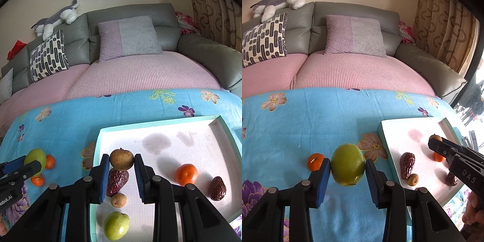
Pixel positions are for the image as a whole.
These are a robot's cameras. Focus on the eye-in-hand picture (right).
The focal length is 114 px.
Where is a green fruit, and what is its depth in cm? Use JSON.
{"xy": [347, 164], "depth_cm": 10.9}
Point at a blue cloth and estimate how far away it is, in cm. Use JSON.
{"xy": [288, 130], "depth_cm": 23.9}
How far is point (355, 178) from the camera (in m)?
0.109
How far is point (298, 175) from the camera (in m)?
0.186
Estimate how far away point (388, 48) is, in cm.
71.6
